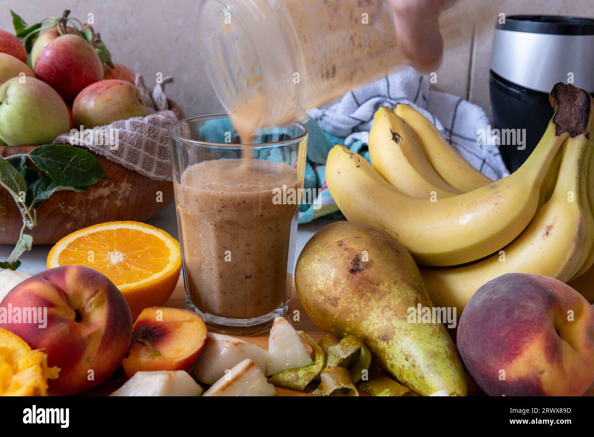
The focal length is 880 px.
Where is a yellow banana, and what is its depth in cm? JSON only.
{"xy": [447, 215], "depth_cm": 48.2}
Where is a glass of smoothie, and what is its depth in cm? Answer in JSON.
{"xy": [237, 220], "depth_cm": 47.4}
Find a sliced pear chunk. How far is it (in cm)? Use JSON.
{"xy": [160, 385], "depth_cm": 41.0}
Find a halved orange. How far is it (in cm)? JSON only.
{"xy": [126, 260], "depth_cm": 50.6}
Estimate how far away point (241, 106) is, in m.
0.481
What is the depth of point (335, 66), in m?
0.463
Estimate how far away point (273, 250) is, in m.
0.492
